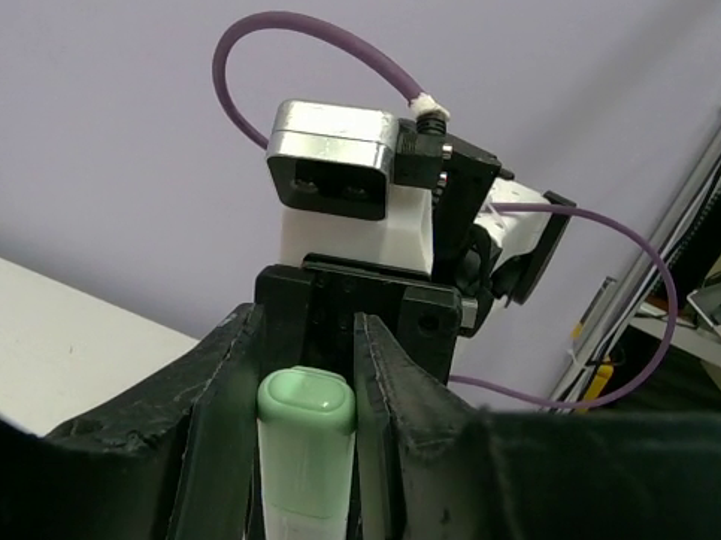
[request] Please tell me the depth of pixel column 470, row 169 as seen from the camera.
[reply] About 26.6cm
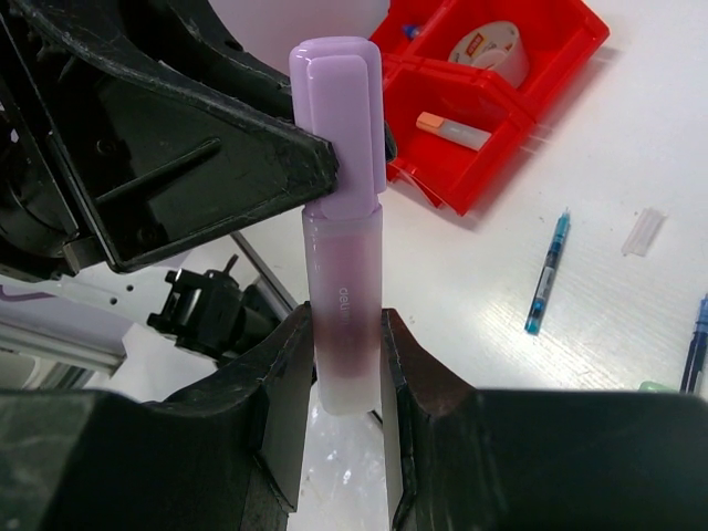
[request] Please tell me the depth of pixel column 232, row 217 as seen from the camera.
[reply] About 12.5cm
